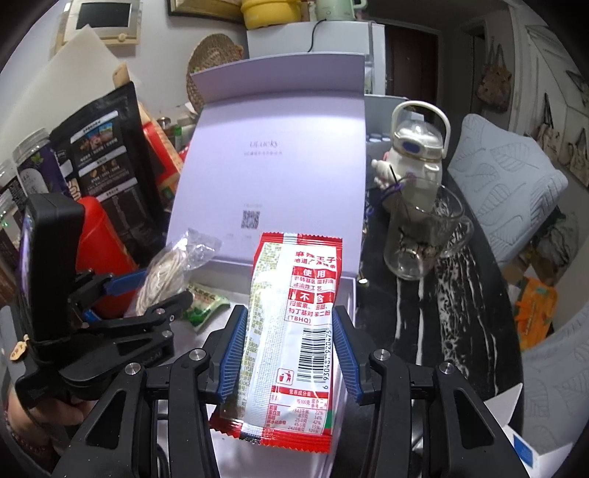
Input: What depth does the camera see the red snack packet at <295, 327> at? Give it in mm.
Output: Approximately 115 mm
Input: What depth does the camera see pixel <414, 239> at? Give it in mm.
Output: Approximately 218 mm
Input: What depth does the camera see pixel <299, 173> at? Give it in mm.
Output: Approximately 223 mm
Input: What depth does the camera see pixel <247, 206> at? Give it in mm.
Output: Approximately 231 mm
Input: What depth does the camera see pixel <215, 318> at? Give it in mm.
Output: Approximately 243 mm
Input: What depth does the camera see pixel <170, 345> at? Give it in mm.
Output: Approximately 125 mm
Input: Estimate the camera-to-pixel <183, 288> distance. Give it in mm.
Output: Approximately 189 mm
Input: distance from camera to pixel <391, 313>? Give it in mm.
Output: Approximately 235 mm
